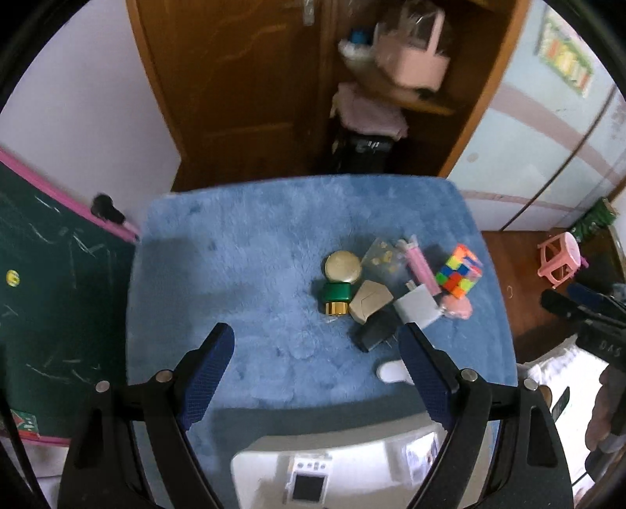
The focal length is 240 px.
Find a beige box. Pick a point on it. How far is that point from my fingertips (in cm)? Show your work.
Where the fingertips would meet: pixel (313, 324), depth ≈ 13.1 cm
Beige box: pixel (370, 302), depth ≈ 31.9 cm
Forward = object depth − fingertip depth = 31.9 − 13.1 = 18.8 cm
Right of the fingertips ≈ 7.7 cm
Down from the fingertips ≈ 2.0 cm
Straight-line distance = √(forward² + right² + down²) = √(18.8² + 7.7² + 2.0²) = 20.4 cm
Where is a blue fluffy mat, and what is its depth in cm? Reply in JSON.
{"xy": [250, 251], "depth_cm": 36.9}
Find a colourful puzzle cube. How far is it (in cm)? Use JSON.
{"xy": [459, 275], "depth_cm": 31.2}
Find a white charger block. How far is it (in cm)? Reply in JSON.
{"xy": [418, 306], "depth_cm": 31.3}
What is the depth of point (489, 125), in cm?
52.9
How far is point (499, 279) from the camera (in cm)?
109.9
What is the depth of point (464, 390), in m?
0.064
